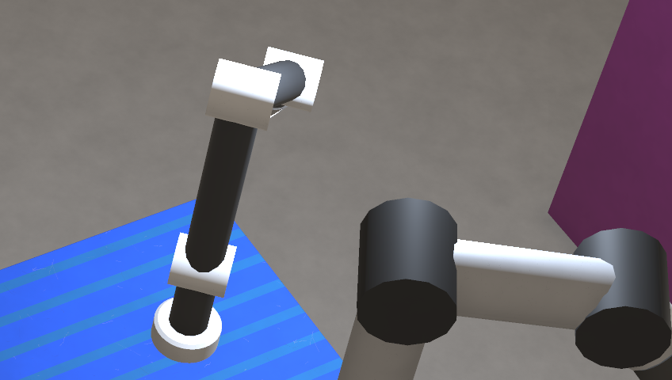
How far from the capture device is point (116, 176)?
4.34m

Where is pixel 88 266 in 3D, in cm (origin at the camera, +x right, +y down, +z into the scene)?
(-31.0, 9.6, 322.6)

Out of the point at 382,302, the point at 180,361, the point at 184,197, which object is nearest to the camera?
the point at 382,302

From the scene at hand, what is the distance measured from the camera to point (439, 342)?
4228 millimetres

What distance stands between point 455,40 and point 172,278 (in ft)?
5.79

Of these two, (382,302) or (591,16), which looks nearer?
(382,302)

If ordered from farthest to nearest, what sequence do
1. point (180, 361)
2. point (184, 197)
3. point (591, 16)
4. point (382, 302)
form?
point (591, 16) → point (184, 197) → point (180, 361) → point (382, 302)

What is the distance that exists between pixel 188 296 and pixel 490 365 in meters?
1.22

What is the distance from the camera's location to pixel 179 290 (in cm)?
309.2

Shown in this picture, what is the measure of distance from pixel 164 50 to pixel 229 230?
160.5cm

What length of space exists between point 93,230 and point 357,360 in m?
1.60

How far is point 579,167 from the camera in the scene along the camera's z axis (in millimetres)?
4354

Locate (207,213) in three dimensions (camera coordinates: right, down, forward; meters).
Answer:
(-0.148, 0.027, 2.956)

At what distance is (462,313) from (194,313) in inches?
21.33

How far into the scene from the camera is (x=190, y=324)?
3121 millimetres

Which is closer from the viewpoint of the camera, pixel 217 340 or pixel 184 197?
pixel 217 340

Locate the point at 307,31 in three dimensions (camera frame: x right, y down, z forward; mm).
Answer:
(-51, -288, 4669)

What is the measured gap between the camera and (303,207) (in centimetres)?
437.3

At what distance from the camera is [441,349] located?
4.22 metres

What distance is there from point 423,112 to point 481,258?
1952mm

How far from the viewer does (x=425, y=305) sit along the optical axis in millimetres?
2592

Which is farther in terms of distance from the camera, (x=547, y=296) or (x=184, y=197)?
(x=184, y=197)

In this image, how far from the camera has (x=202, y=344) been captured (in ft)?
10.28
